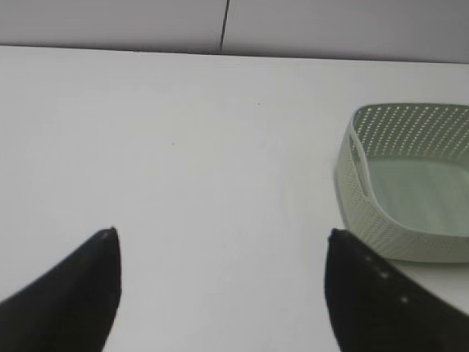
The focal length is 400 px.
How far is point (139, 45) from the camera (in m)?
0.615
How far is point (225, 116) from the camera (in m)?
0.537
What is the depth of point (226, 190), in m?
0.468
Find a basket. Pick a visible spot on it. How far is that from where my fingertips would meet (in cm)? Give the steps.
Where the fingertips would meet: pixel (221, 256), depth ~ 12.0 cm
Basket: pixel (406, 169), depth ~ 51.2 cm
Ahead = object depth - fingertip depth = 51.2 - 12.0 = 39.2 cm
Right of the fingertips ~ 24.0 cm
Down from the fingertips ~ -0.7 cm
Straight-line distance = sqrt(ahead**2 + right**2 + down**2) = sqrt(39.2**2 + 24.0**2 + (-0.7)**2) = 46.0 cm
